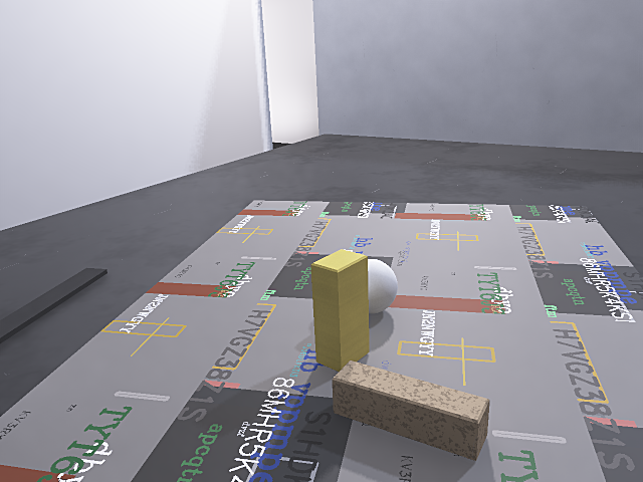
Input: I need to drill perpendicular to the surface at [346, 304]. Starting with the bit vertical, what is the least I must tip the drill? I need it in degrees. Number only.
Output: 90
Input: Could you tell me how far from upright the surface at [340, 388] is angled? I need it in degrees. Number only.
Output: 0
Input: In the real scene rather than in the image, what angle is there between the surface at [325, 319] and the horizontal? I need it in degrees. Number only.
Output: 90
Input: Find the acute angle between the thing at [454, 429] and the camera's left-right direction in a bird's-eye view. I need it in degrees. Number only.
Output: 30
